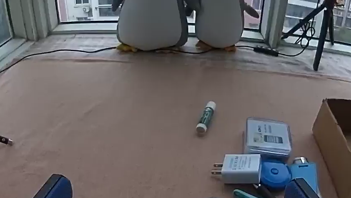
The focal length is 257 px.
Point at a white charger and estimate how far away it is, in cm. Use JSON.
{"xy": [240, 167], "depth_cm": 30.2}
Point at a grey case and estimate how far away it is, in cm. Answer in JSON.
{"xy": [267, 136], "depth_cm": 35.3}
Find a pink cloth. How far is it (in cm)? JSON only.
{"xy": [103, 134], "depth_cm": 38.3}
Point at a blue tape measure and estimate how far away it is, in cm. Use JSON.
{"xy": [276, 174], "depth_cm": 30.8}
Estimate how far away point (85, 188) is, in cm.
29.9
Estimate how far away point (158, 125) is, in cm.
40.5
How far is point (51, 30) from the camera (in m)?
0.736
